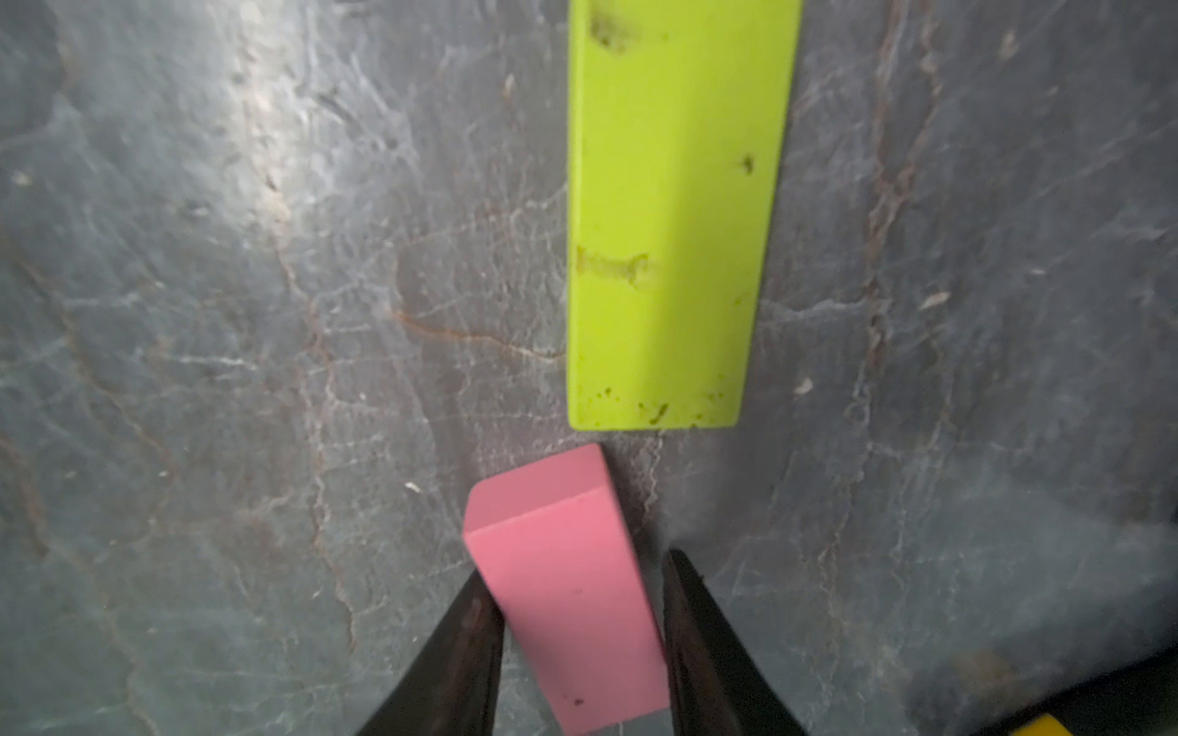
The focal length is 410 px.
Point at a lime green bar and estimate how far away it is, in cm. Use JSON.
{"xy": [681, 70], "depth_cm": 5.4}
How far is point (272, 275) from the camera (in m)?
0.072
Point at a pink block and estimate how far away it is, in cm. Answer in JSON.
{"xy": [546, 535], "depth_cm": 7.6}
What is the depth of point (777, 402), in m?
0.088
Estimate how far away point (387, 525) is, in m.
0.090
